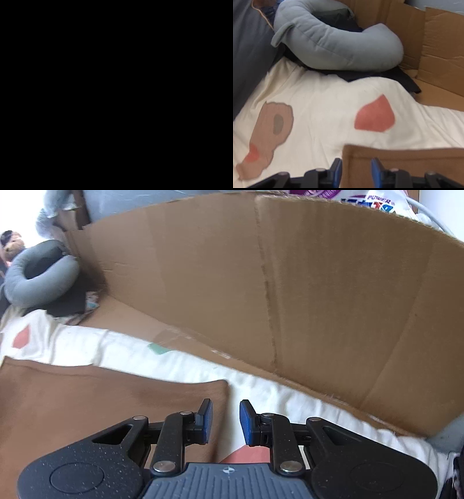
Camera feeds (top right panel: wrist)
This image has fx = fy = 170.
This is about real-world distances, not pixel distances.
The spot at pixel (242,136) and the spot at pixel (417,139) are 295 mm apart.
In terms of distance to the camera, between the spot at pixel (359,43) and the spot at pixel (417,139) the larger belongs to the spot at pixel (359,43).
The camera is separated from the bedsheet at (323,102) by 264 mm.
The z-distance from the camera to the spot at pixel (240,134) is 255 mm.
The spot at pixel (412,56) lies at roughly 440 mm from the camera.
